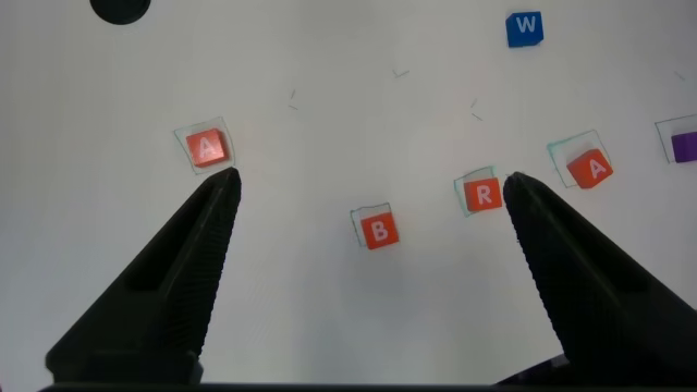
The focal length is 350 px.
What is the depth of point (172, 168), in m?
0.341
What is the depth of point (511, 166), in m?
0.359
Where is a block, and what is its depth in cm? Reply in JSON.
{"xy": [589, 168], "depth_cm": 34.8}
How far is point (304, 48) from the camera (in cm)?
35.1
